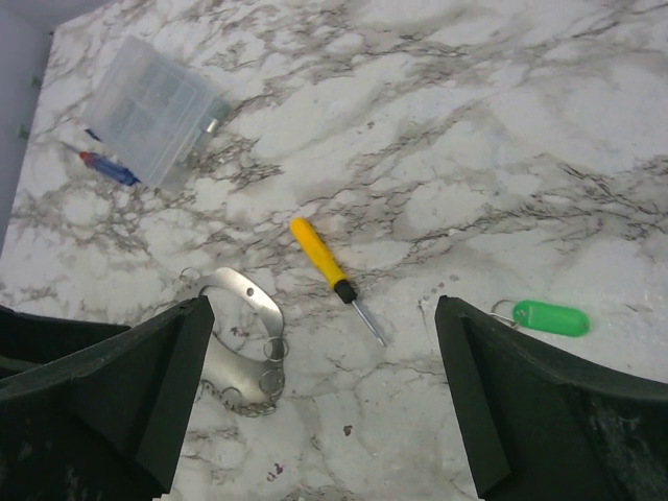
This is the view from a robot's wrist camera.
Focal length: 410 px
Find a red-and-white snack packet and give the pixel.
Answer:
no red-and-white snack packet in this image
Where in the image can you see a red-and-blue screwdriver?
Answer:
(105, 168)
